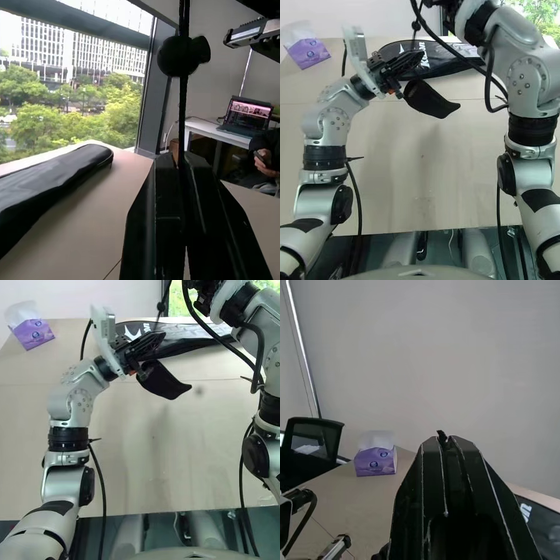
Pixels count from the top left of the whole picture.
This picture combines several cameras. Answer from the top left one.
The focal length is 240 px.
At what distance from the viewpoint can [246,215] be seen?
64 mm

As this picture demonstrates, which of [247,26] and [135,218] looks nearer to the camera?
[135,218]

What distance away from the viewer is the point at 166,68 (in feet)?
0.300

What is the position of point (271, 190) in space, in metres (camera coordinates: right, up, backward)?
(0.500, -0.193, -0.874)

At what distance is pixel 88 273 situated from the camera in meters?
0.305

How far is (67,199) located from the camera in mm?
463

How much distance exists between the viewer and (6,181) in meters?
0.407

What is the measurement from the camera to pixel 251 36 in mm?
139

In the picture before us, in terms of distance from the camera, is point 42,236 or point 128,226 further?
point 42,236

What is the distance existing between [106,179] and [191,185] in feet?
1.665

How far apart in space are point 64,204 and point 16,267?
0.150m

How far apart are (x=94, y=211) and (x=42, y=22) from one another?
1092mm

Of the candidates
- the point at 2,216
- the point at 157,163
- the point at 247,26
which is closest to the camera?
the point at 157,163

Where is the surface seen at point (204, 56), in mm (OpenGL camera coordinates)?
(27, 35, -98)

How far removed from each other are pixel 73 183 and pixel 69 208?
0.227 feet

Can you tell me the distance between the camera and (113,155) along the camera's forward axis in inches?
25.82

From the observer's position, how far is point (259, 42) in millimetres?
129
